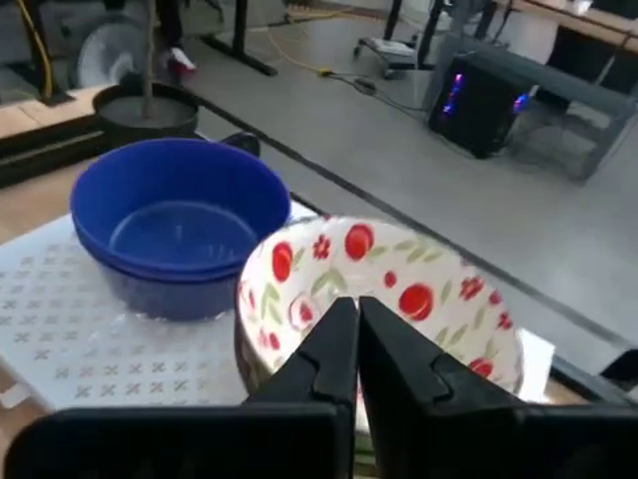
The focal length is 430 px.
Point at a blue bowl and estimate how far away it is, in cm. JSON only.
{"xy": [180, 201], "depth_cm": 30.2}
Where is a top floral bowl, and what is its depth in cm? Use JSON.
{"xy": [327, 258], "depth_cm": 22.2}
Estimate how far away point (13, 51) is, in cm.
273.0
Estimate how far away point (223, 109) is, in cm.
266.0
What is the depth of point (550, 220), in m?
2.406
